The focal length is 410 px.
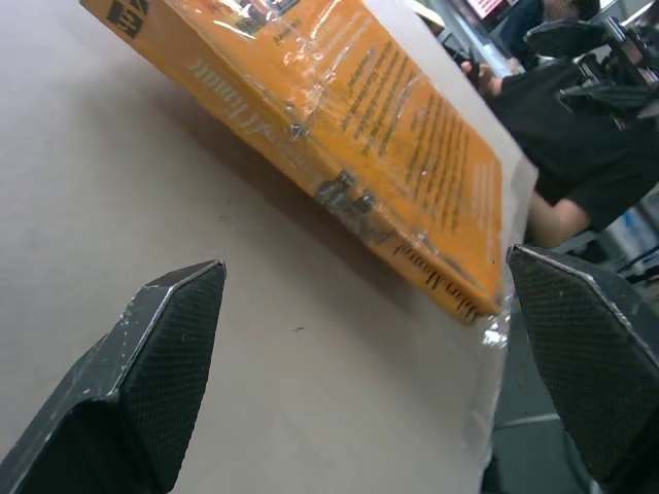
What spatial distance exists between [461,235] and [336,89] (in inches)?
3.80

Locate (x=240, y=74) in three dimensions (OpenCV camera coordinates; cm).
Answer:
(-3.2, -6.2, 14.4)

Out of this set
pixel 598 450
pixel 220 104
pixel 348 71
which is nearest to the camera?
pixel 598 450

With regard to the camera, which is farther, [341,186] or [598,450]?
[341,186]

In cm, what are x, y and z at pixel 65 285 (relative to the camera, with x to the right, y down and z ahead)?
(-7.4, 1.0, 11.2)

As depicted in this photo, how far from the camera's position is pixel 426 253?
17.8cm

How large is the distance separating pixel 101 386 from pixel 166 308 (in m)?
0.016

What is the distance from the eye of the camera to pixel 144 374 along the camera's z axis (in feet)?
0.200

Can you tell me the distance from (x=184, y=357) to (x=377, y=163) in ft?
0.437

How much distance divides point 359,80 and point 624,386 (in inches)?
7.25

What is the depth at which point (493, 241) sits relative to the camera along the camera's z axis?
8.92 inches

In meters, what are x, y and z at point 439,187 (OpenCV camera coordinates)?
(0.059, -0.033, 0.220)

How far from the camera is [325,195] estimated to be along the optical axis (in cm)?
16.6

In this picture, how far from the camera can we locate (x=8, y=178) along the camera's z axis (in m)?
0.116

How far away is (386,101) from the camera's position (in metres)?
0.221

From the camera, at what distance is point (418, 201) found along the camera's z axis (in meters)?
0.196

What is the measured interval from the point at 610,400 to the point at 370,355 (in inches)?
4.71

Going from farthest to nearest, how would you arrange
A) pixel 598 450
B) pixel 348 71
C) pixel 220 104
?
pixel 348 71 → pixel 220 104 → pixel 598 450

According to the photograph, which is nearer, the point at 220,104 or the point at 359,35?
the point at 220,104

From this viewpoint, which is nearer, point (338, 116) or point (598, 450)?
point (598, 450)

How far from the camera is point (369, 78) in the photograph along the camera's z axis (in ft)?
0.712

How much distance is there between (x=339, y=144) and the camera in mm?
169
